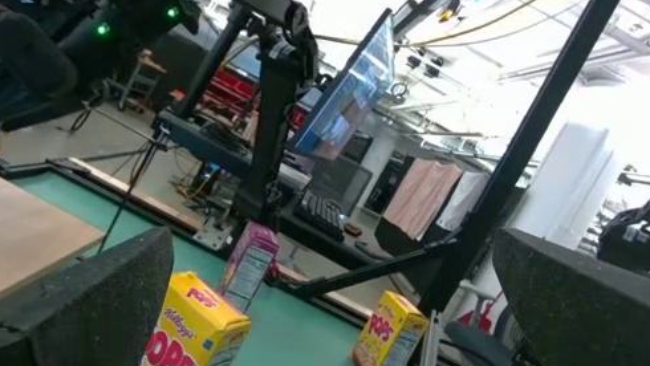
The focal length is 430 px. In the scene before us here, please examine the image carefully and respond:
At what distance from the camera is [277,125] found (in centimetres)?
63.4

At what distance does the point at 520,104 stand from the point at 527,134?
4063 millimetres

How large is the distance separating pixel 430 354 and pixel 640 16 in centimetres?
372.0

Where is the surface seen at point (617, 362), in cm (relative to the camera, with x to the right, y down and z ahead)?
(4.8, 3.0, 7.5)

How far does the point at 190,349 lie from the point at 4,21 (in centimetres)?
26.5

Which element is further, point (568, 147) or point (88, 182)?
point (568, 147)

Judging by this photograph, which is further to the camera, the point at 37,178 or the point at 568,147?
the point at 568,147

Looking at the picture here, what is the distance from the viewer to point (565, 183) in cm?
337.6

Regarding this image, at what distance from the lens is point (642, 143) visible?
3.823 m

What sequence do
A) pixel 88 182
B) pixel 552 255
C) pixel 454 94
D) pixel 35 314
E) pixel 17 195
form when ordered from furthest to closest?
1. pixel 454 94
2. pixel 88 182
3. pixel 17 195
4. pixel 552 255
5. pixel 35 314

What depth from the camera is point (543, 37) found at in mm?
3892

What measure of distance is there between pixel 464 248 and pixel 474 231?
33mm

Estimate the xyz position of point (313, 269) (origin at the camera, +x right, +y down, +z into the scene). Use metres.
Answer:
(-0.028, 0.203, 1.013)

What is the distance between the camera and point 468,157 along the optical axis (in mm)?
4456

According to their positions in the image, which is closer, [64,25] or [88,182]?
[64,25]

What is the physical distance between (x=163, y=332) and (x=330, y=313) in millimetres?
499

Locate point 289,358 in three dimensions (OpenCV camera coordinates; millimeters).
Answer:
(-46, 227, 558)

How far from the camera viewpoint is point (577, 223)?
3375 mm

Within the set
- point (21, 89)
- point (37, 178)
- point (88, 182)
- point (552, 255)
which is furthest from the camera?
point (88, 182)

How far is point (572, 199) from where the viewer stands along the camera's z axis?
10.908ft

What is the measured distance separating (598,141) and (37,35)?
148.52 inches

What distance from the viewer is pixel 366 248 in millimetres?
1281

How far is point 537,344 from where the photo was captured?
0.308 feet
